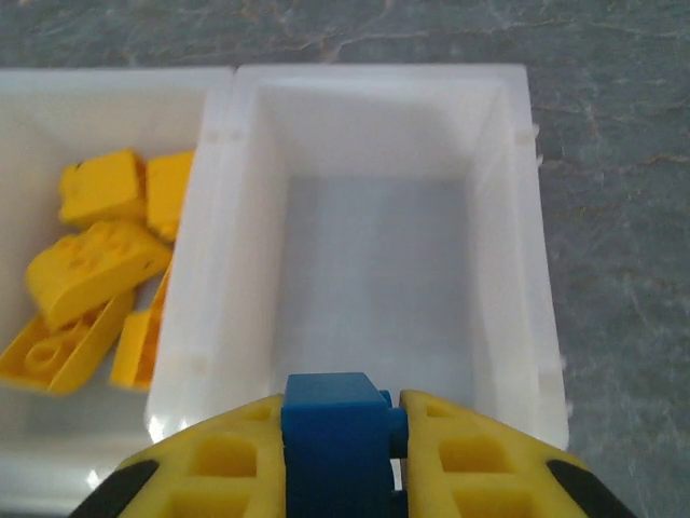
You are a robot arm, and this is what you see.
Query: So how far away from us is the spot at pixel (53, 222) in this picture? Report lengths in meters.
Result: Depth: 0.223 m.
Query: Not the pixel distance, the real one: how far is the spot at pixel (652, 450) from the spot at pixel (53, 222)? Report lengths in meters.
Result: approx 0.317 m
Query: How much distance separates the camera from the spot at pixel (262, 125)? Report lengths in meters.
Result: Approximately 0.182 m.
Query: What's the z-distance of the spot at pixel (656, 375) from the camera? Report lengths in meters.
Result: Close to 0.201 m.
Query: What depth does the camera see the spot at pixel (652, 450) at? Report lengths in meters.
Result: Looks like 0.190 m.
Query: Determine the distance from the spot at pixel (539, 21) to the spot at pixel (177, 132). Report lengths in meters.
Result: About 0.243 m apart.
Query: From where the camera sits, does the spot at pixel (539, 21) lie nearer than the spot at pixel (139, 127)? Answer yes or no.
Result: no
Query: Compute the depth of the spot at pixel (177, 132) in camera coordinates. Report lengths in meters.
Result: Roughly 0.205 m.
